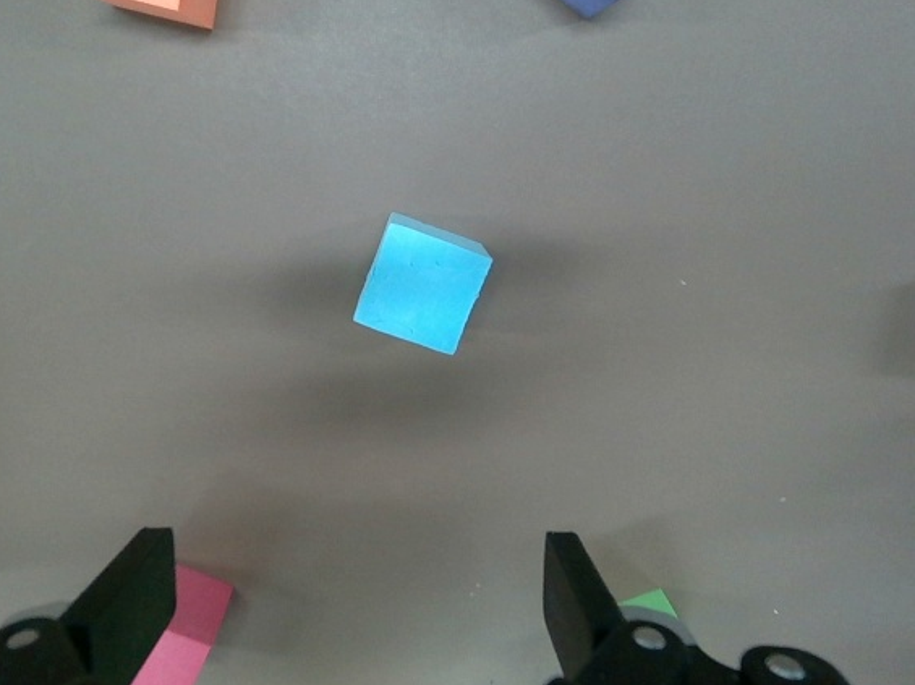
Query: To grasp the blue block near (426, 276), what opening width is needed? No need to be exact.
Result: 6 centimeters
